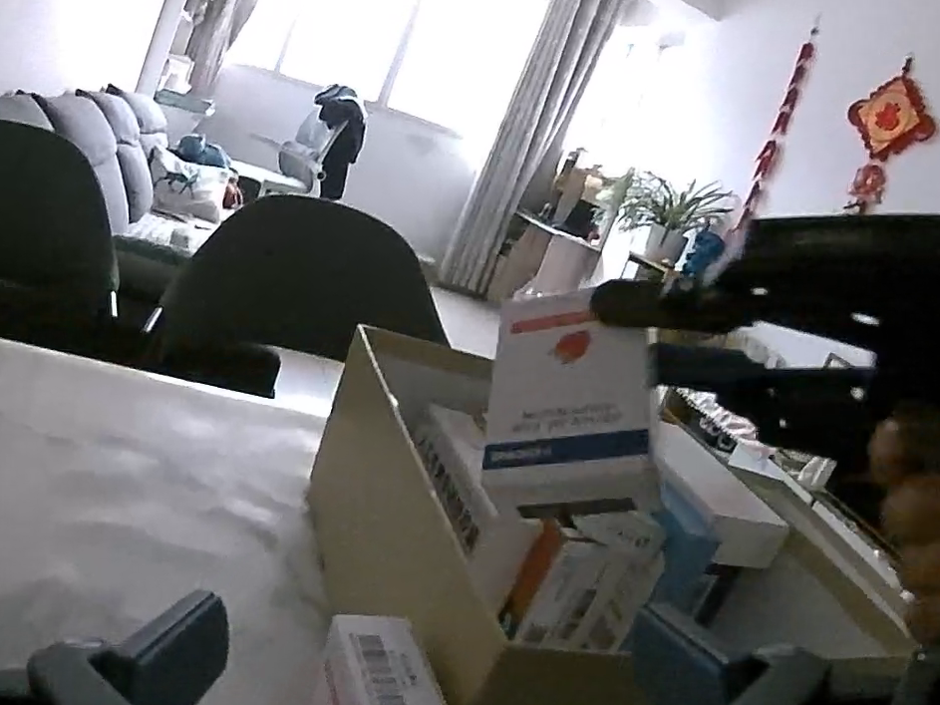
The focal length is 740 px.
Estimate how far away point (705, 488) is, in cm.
40.3
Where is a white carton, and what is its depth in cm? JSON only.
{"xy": [571, 417], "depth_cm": 25.9}
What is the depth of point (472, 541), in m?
0.370
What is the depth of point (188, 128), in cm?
346.1
